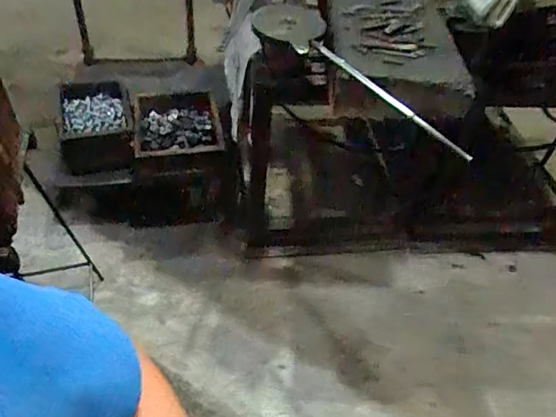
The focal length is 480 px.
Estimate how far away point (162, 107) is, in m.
1.782
